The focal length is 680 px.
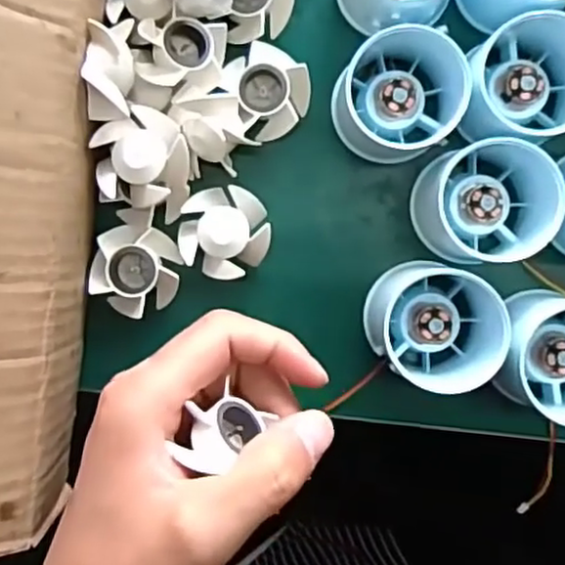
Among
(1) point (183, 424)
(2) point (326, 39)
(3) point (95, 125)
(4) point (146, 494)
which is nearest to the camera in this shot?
(4) point (146, 494)

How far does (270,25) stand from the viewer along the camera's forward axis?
328 millimetres

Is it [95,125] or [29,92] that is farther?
[95,125]

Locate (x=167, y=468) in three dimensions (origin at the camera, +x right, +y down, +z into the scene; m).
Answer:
(-0.041, 0.065, 0.244)

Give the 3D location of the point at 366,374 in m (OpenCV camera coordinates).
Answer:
(0.039, 0.043, 0.339)

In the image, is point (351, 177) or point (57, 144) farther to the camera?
point (351, 177)

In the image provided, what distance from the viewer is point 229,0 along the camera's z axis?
12.13 inches

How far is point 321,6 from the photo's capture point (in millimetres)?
332

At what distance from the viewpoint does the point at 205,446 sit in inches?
10.19

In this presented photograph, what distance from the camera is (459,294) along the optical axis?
33.7 centimetres

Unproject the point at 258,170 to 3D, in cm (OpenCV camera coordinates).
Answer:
(-1.2, -5.6, 33.4)

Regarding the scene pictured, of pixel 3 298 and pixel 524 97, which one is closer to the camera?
pixel 3 298

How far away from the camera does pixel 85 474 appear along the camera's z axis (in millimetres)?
250

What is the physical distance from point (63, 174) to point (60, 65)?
45 millimetres

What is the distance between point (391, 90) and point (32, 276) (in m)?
0.17

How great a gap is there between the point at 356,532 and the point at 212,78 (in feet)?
1.16

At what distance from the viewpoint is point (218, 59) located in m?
0.31

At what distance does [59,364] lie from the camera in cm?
29.4

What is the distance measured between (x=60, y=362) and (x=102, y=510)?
0.08 metres

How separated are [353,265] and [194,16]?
14.0 centimetres

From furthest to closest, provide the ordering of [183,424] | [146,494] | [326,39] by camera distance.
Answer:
[326,39] > [183,424] > [146,494]

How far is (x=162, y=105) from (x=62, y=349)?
4.83 inches

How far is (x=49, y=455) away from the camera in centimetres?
29.5
